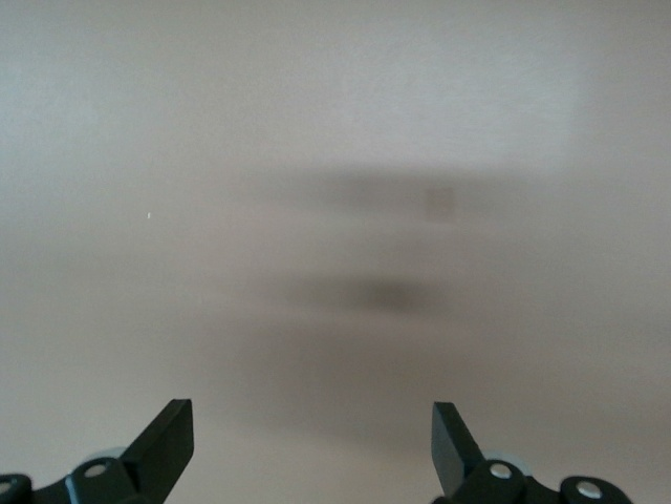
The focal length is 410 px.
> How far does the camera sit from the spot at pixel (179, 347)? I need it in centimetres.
44.3
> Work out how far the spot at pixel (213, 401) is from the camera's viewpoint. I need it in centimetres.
45.5
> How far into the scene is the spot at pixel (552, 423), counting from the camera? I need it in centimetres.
38.2
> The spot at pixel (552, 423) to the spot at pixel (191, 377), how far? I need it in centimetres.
37.4
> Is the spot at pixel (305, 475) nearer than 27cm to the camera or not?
No
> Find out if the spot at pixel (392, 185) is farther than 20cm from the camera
Yes
